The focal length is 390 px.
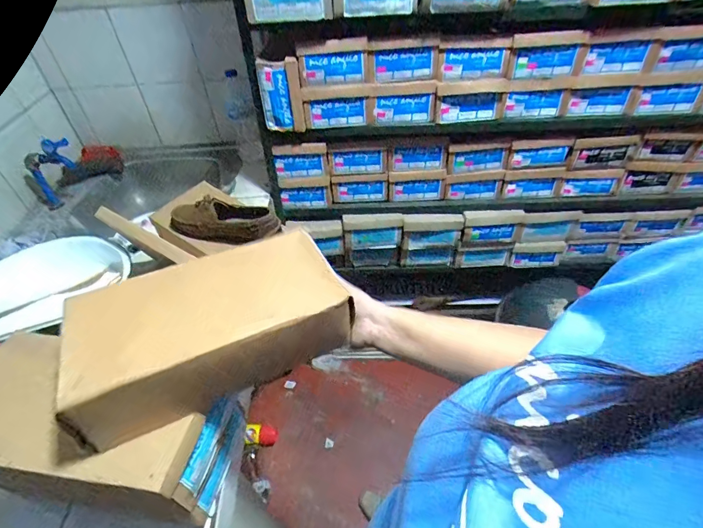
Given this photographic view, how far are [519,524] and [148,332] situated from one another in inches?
15.56

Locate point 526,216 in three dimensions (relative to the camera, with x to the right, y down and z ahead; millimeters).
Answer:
(505, -137, 1115)

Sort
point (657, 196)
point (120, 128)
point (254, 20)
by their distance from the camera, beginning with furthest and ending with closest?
point (120, 128)
point (657, 196)
point (254, 20)

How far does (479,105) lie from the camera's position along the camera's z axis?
36.23 inches

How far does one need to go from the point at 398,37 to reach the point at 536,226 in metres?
0.66

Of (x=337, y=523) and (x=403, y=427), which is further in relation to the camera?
(x=403, y=427)

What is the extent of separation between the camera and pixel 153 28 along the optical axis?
105.1cm

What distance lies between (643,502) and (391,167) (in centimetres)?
96.2

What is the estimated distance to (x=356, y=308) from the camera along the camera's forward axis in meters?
0.47

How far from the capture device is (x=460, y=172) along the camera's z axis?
1.07 metres

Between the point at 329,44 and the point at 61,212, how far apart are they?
0.90 m

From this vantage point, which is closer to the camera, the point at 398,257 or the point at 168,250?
the point at 168,250

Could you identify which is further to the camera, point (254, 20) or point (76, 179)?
point (76, 179)

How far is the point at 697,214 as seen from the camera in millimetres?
1172

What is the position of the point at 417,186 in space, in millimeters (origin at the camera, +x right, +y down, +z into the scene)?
(187, -220, 1088)

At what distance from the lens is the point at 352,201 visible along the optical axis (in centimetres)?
110.1

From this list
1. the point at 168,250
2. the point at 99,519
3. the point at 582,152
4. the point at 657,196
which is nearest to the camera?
the point at 99,519

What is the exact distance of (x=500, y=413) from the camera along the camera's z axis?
0.707ft

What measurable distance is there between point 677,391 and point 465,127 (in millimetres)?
910

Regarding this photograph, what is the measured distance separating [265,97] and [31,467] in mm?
761

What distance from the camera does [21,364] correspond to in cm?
48.4

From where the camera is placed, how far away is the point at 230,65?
1.04 meters

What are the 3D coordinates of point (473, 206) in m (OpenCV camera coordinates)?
(0.356, -0.167, 1.126)
